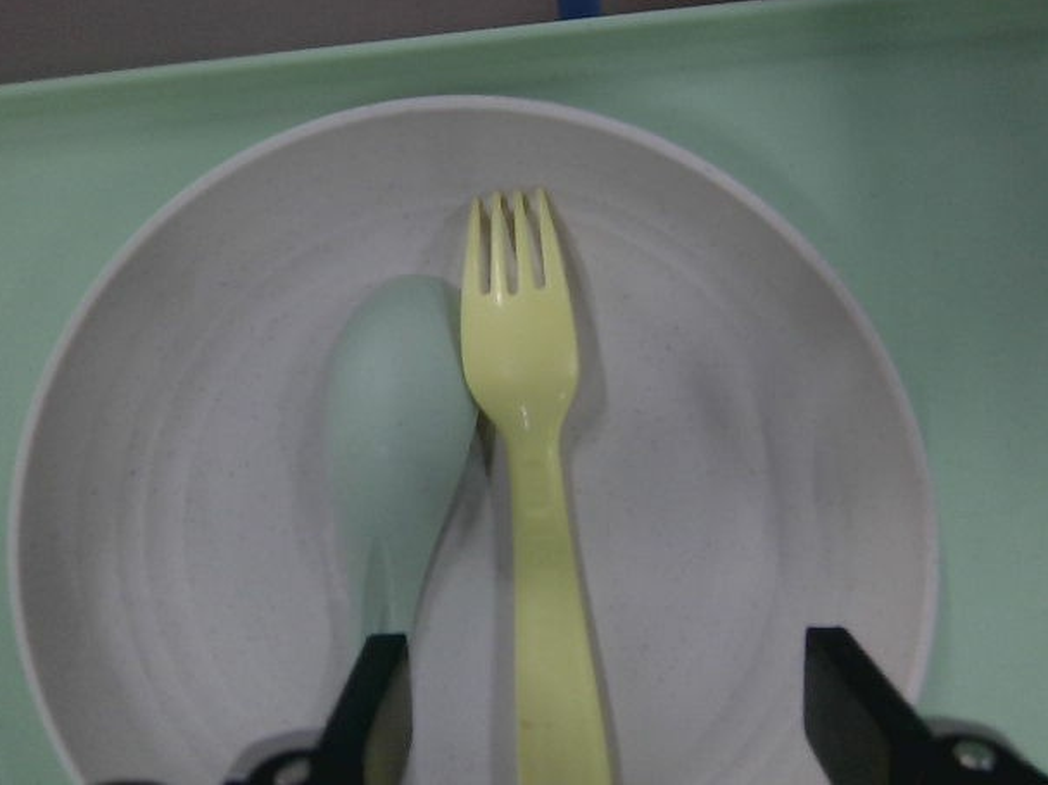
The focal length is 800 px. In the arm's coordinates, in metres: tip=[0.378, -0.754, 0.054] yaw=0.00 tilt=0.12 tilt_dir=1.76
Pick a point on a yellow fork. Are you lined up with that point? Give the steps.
Yellow fork: at (515, 323)
Spot straight below the gripper: (598, 617)
Offset right in the image ~ -0.017 m
Offset up in the image ~ 0.069 m
Image right, in the arm's axes = (cos(yaw), sin(yaw)) = (cos(0.00), sin(0.00)) = (1.000, 0.000)
Image up, in the arm's axes = (-sin(yaw), cos(yaw)) = (0.000, 1.000)
Move = offset right * image right + offset up * image up = -0.017 * (1.000, 0.000) + 0.069 * (0.000, 1.000) = (-0.017, 0.069) m
Target = tip + move = (0.378, -0.754) + (-0.017, 0.069) = (0.361, -0.685) m
Length of the move = sqrt((-0.017)**2 + 0.069**2) = 0.071 m
Lined up (within 0.02 m)? 0.071 >= 0.02, so no
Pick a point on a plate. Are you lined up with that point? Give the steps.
Plate: at (750, 478)
Spot straight below the gripper: (598, 617)
Offset right in the image ~ 0.036 m
Offset up in the image ~ 0.032 m
Image right, in the arm's axes = (cos(yaw), sin(yaw)) = (cos(0.00), sin(0.00)) = (1.000, 0.000)
Image up, in the arm's axes = (-sin(yaw), cos(yaw)) = (0.000, 1.000)
Move = offset right * image right + offset up * image up = 0.036 * (1.000, 0.000) + 0.032 * (0.000, 1.000) = (0.036, 0.032) m
Target = tip + move = (0.378, -0.754) + (0.036, 0.032) = (0.414, -0.722) m
Length of the move = sqrt(0.036**2 + 0.032**2) = 0.048 m
Lined up (within 0.02 m)? 0.048 >= 0.02, so no
